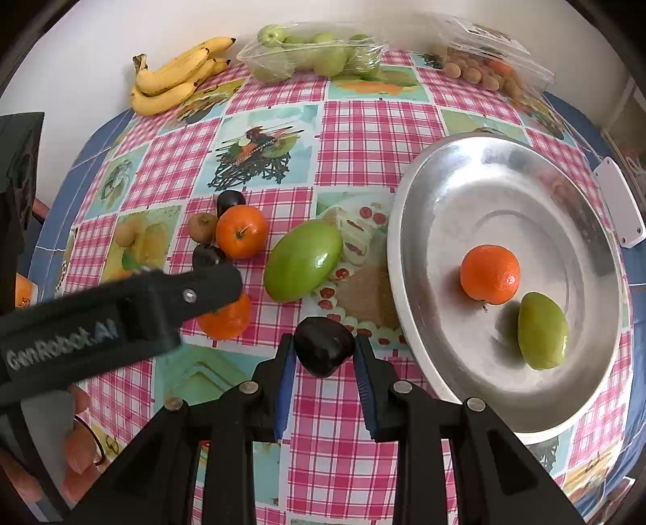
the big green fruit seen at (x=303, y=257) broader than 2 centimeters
Yes
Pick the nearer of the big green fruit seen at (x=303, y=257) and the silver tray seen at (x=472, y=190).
big green fruit
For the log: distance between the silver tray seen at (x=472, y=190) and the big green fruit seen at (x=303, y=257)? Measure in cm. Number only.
15.0
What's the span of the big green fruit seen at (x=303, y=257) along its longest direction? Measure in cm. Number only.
5.6
